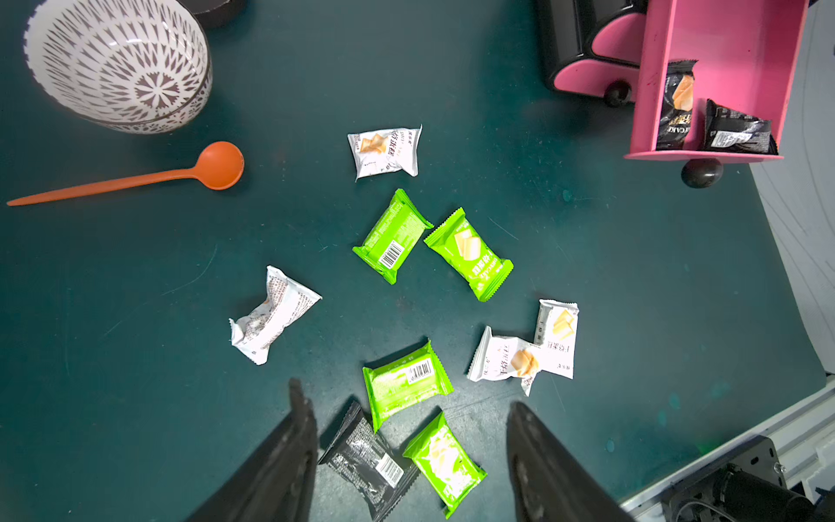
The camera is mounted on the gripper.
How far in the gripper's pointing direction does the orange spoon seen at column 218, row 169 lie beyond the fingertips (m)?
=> 0.205
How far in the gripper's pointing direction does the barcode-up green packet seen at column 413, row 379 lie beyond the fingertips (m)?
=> 0.134
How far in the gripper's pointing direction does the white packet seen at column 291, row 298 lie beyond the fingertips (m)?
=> 0.145
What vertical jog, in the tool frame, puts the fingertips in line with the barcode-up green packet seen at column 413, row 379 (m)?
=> down by 0.137
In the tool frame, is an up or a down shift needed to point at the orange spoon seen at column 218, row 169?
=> up
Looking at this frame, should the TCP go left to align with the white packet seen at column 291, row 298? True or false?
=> true
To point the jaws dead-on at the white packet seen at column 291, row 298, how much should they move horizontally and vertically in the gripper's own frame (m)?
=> left by 0.104, down by 0.058
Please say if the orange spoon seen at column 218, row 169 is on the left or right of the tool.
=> left
